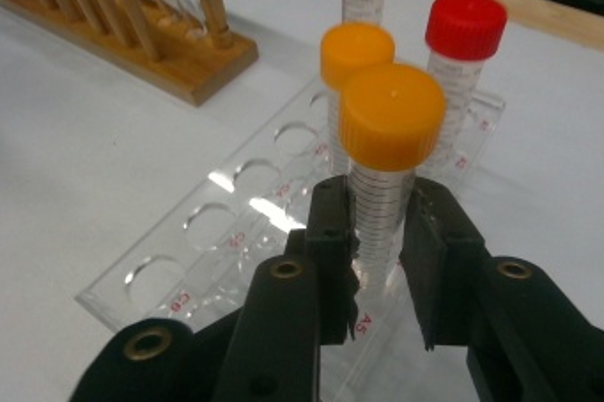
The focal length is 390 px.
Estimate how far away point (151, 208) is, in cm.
21.5
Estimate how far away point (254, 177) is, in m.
0.143
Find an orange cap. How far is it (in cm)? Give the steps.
Position in the image: (394, 105)
Opposite edges: (389, 171), (394, 65)
Apparent size = sqrt((394 - 389)^2 + (171 - 65)^2) = 106 px
True size: about 1.8 cm
Distance from the camera = focal length * true size / apparent size = 390 * 1.8 / 106 = 6.6 cm
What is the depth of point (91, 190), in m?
0.222
